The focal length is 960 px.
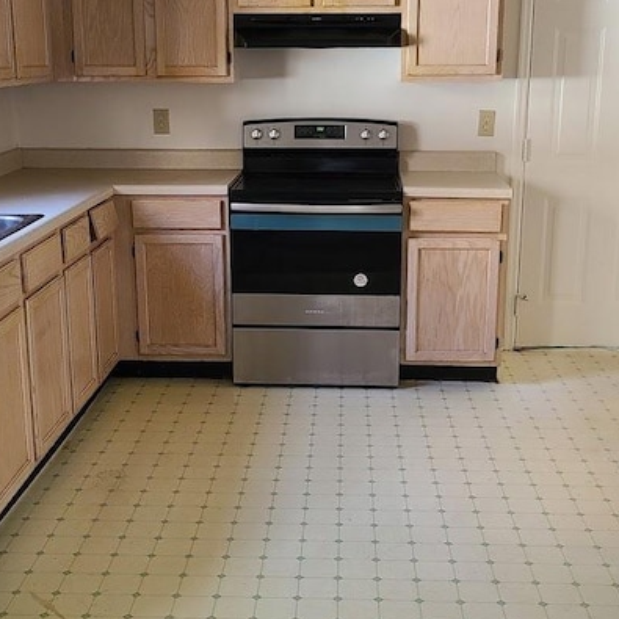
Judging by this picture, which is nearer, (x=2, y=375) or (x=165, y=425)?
(x=2, y=375)

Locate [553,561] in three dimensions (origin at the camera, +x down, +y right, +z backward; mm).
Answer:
(738, 715, -2812)

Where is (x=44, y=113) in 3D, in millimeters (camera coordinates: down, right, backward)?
(-956, -1293, -4638)

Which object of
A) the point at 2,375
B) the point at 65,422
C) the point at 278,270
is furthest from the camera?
the point at 278,270

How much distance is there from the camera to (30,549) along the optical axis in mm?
2872

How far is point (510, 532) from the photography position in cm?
299

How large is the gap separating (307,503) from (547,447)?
3.36ft

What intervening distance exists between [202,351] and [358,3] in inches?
66.0

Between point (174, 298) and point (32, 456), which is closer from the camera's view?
point (32, 456)

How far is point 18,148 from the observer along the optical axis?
15.3ft

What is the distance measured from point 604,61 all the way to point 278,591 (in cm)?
301

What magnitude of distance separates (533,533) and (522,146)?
2.18m

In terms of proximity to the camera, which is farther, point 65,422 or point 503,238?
point 503,238

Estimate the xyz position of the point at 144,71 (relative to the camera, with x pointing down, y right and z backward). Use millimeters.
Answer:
(-1069, -739, -4270)

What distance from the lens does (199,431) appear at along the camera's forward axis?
3.76 m

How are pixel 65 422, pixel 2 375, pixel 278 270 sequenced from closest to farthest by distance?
pixel 2 375
pixel 65 422
pixel 278 270

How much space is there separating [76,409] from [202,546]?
1.00 m

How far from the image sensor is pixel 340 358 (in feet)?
13.8

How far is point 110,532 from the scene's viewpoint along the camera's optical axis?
2971 mm

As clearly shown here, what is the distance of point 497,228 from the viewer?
4.11 m

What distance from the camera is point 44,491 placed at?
3.25m

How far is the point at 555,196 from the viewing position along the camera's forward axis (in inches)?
182

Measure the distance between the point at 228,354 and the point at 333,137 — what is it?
1146 millimetres
